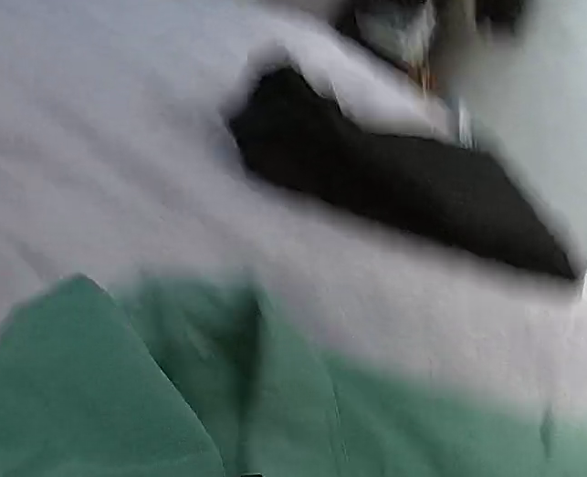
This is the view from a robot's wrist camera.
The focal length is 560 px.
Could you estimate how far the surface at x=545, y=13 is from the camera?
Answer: 1592 millimetres
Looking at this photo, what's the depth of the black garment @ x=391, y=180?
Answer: 588 millimetres
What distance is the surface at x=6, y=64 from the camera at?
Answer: 578 millimetres
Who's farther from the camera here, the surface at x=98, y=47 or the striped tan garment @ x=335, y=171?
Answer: I can't find the striped tan garment in this picture.
